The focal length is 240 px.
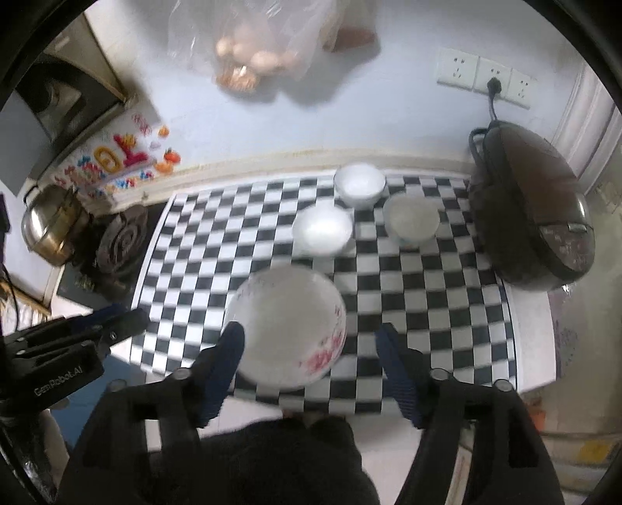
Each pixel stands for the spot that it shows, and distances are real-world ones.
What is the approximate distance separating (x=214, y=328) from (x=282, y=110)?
48.8 cm

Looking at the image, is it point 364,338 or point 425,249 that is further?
point 425,249

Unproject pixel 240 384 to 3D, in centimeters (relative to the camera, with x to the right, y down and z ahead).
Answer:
(-12.3, 22.0, 38.0)

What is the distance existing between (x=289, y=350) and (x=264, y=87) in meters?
0.52

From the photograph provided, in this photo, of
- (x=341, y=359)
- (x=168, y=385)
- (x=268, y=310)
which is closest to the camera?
(x=168, y=385)

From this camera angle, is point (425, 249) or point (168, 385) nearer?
point (168, 385)

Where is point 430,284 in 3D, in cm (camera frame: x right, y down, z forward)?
(22.8, 4.1, 41.1)

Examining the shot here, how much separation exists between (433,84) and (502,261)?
1.231ft

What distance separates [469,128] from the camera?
40.7cm

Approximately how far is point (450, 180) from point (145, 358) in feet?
2.82

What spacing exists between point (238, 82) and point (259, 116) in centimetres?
12.5

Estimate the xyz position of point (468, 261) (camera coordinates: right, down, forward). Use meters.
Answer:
(0.325, -0.002, 0.414)

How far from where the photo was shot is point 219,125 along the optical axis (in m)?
0.49

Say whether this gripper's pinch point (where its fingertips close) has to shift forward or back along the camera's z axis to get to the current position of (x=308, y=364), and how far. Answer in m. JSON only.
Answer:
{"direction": "forward", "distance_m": 0.214}

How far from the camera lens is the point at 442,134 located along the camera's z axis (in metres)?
0.45

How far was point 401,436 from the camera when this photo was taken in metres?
0.83

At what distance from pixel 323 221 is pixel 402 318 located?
23.4cm

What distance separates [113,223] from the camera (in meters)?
0.60

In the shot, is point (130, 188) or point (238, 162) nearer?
point (238, 162)

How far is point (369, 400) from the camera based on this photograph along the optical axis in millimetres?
338

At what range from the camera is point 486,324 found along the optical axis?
35.1 cm

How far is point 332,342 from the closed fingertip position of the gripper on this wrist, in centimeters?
24.1

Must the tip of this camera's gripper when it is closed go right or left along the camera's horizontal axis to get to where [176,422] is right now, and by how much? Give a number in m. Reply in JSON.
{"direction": "left", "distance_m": 0.043}

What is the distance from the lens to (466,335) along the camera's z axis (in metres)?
0.35

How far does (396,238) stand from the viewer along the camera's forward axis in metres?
0.42

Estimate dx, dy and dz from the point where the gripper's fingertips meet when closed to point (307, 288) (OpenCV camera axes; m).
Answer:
(-0.004, 0.008, 0.279)

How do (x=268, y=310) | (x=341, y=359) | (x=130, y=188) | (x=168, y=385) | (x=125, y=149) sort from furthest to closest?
(x=130, y=188) > (x=125, y=149) > (x=268, y=310) > (x=341, y=359) > (x=168, y=385)
